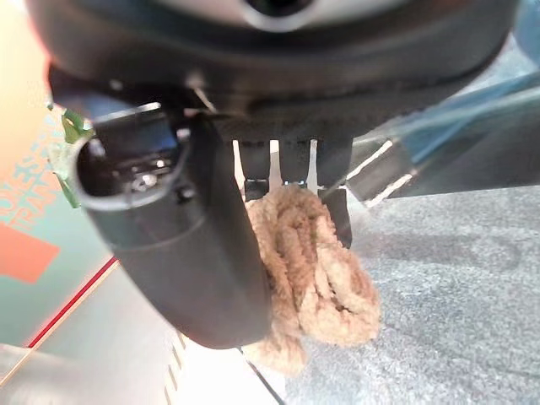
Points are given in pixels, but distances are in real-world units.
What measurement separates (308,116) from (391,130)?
192 millimetres

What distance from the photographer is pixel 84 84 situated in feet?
0.155

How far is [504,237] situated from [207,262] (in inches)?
17.93

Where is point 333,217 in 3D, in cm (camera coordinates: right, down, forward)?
(3.1, 0.3, 12.3)

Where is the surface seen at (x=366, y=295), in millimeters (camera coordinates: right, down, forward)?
(36, 32, 94)

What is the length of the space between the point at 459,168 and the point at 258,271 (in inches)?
7.38

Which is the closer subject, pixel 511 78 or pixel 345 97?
pixel 345 97

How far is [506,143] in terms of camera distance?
0.162 m

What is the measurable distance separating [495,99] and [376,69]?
174mm

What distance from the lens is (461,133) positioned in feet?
0.586

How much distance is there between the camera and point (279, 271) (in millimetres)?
94

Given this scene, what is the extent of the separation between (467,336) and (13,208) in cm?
173.4

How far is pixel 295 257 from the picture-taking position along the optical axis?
97mm

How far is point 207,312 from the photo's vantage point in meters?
0.071

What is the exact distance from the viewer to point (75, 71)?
4.6 cm

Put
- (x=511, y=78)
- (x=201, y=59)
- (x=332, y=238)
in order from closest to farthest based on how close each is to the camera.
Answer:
1. (x=201, y=59)
2. (x=332, y=238)
3. (x=511, y=78)

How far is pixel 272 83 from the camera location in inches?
1.93

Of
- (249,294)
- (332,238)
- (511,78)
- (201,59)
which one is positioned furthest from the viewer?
(511,78)

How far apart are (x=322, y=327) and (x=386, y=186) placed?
0.591 ft

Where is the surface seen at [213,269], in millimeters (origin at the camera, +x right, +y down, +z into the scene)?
(-14, 15, 63)

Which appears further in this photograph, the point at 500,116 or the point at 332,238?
the point at 500,116

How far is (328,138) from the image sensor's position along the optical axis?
0.267 ft

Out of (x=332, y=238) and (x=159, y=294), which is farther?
(x=332, y=238)
